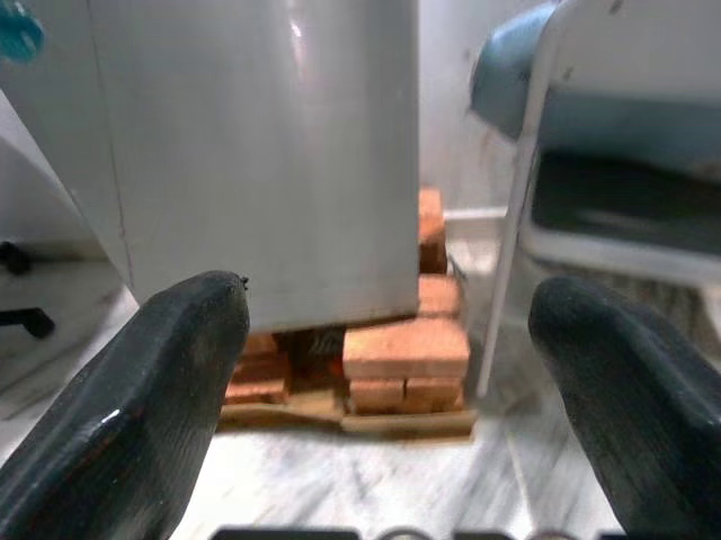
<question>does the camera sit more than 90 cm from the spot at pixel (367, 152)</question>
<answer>nope</answer>
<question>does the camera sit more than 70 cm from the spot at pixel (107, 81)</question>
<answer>nope</answer>
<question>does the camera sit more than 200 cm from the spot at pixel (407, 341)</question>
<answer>nope</answer>
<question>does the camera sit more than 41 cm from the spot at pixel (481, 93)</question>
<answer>yep</answer>
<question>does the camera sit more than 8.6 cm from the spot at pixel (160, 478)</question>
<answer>nope</answer>
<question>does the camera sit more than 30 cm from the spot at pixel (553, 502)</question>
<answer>yep</answer>
